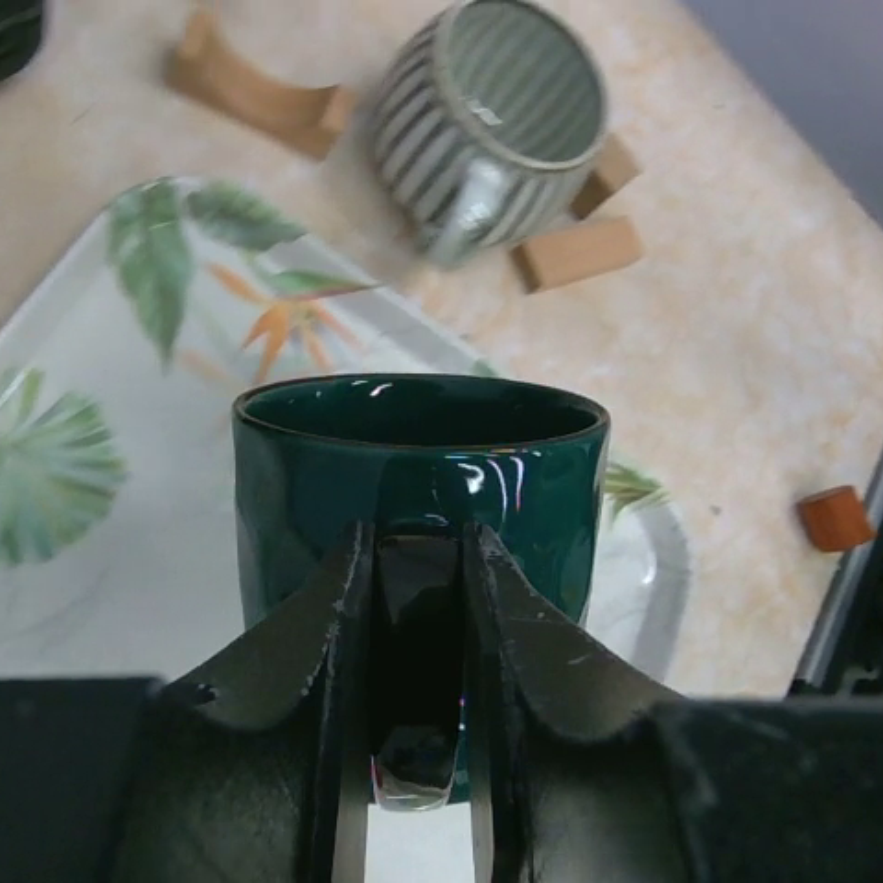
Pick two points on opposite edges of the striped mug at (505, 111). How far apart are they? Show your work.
Real span ≈ 10.9 cm
Endpoints: (383, 181), (593, 63)
Span in the image = sqrt((593 - 383)^2 + (181 - 63)^2) = 241 px
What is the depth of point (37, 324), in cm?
28.9
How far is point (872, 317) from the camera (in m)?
0.521
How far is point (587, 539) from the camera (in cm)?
17.1
